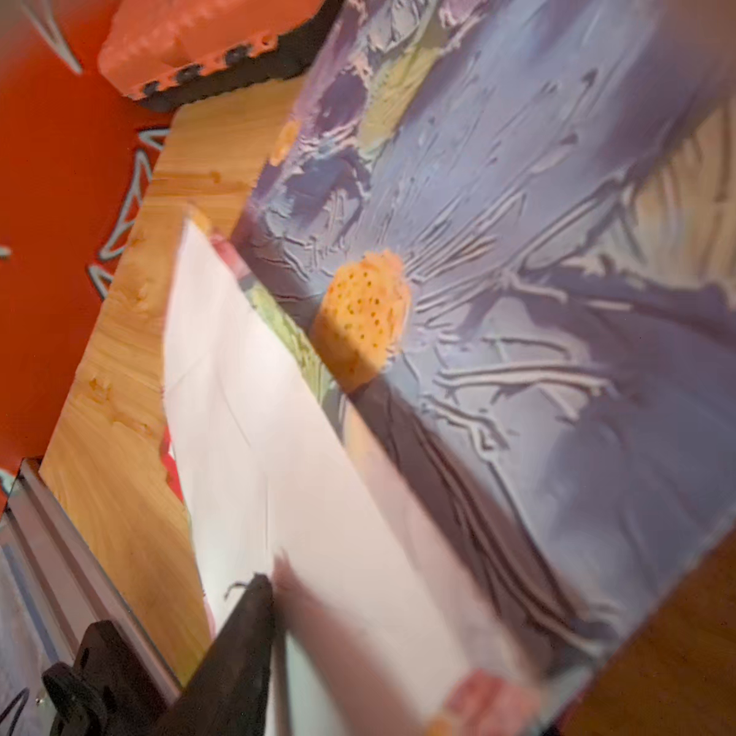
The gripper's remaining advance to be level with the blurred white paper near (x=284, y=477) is 0.015 m.
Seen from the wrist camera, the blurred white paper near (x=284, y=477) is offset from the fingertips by 0.017 m to the left.
